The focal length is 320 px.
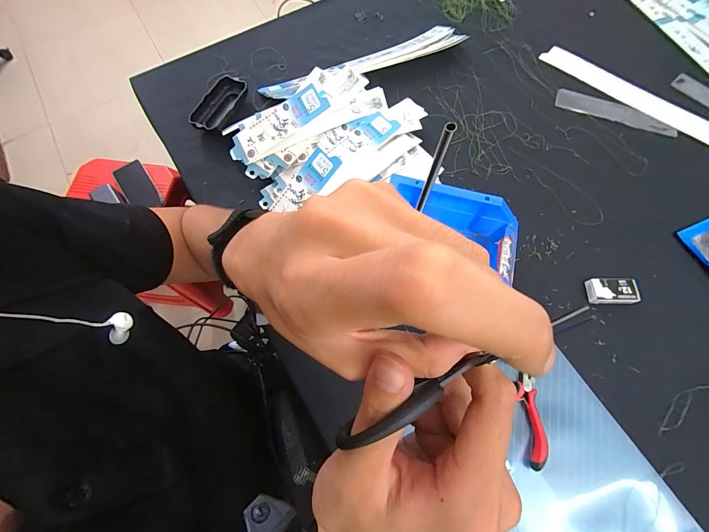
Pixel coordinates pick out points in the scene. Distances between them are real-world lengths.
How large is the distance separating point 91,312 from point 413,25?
0.729 meters

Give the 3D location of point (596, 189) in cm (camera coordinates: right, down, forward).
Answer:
(38.7, -12.2, 51.2)

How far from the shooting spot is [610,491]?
0.371 m

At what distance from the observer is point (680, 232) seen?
0.489 metres

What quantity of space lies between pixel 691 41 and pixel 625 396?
74.9 cm

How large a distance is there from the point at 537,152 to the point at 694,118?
31.1 centimetres

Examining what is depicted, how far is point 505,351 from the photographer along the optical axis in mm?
69

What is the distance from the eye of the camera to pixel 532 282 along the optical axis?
18.13 inches

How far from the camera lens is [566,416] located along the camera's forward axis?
0.400 m

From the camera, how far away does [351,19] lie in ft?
2.186

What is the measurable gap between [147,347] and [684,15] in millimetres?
1124

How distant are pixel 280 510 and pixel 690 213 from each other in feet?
2.244

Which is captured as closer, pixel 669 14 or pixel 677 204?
pixel 677 204

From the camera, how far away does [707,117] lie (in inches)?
22.72

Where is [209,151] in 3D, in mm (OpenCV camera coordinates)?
(-238, -187, 526)

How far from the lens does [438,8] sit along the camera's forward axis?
67.3 cm

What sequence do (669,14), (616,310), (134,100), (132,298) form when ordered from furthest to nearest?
(134,100)
(669,14)
(616,310)
(132,298)

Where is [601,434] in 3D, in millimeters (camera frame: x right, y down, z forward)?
(303, 207, 393)

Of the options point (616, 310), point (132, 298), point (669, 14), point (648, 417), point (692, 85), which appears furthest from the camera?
point (669, 14)

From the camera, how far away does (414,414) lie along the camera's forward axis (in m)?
0.127

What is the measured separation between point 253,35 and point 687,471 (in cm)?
96.8

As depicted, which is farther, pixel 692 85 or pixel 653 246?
pixel 692 85

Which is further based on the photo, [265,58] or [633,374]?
[265,58]
